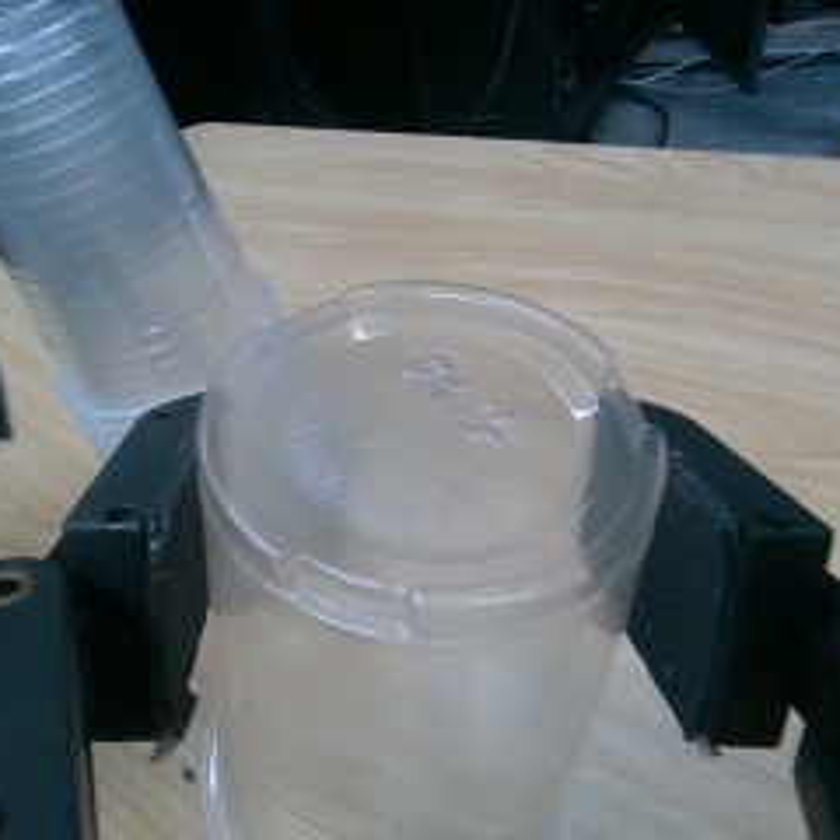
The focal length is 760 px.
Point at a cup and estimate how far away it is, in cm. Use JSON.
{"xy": [432, 463], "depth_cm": 8.8}
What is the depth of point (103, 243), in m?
0.177
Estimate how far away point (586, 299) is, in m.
0.333
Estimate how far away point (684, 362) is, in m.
0.290
